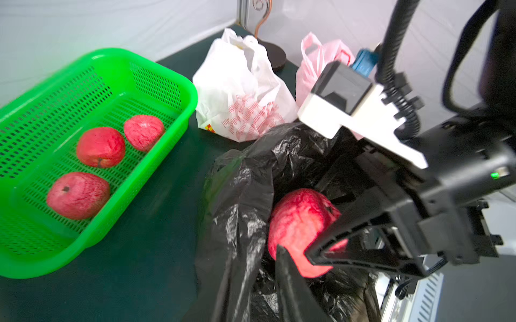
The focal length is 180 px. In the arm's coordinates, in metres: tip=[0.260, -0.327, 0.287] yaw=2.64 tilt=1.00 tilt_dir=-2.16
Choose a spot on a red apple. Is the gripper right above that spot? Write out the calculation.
Red apple: at (78, 196)
Going straight down, the gripper lands at: (247, 260)
Error right in the image ≈ -0.257 m
Error up in the image ≈ 0.087 m
Image right, in the arm's axes = (cos(yaw), sin(yaw)) = (cos(2.64), sin(2.64)) = (-0.877, 0.481)
Image up, in the arm's axes = (-sin(yaw), cos(yaw)) = (-0.481, -0.877)
Move = error right × image right + error up × image up = -0.257 × (-0.877, 0.481) + 0.087 × (-0.481, -0.877) = (0.184, -0.200) m
Goal = tip + move = (0.260, -0.327) + (0.184, -0.200) = (0.444, -0.527) m
Distance to move = √(0.184² + (-0.200)²) = 0.272 m
Lined up (within 0.02 m)? 0.272 ≥ 0.02, so no
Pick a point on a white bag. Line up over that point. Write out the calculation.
White bag: at (246, 99)
Going straight down, the gripper lands at: (247, 260)
Error right in the image ≈ 0.003 m
Error up in the image ≈ 0.286 m
Image right, in the arm's axes = (cos(yaw), sin(yaw)) = (cos(2.64), sin(2.64)) = (-0.877, 0.481)
Image up, in the arm's axes = (-sin(yaw), cos(yaw)) = (-0.481, -0.877)
Move = error right × image right + error up × image up = 0.003 × (-0.877, 0.481) + 0.286 × (-0.481, -0.877) = (-0.140, -0.249) m
Goal = tip + move = (0.260, -0.327) + (-0.140, -0.249) = (0.120, -0.576) m
Distance to move = √((-0.140)² + (-0.249)²) = 0.286 m
Lined up to begin with (within 0.02 m)? 0.286 ≥ 0.02, so no
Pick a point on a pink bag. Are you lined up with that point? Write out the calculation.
Pink bag: at (332, 51)
Going straight down, the gripper lands at: (247, 260)
Error right in the image ≈ 0.190 m
Error up in the image ≈ 0.389 m
Image right, in the arm's axes = (cos(yaw), sin(yaw)) = (cos(2.64), sin(2.64)) = (-0.877, 0.481)
Image up, in the arm's axes = (-sin(yaw), cos(yaw)) = (-0.481, -0.877)
Move = error right × image right + error up × image up = 0.190 × (-0.877, 0.481) + 0.389 × (-0.481, -0.877) = (-0.354, -0.250) m
Goal = tip + move = (0.260, -0.327) + (-0.354, -0.250) = (-0.094, -0.577) m
Distance to move = √((-0.354)² + (-0.250)²) = 0.433 m
Lined up (within 0.02 m)? 0.433 ≥ 0.02, so no
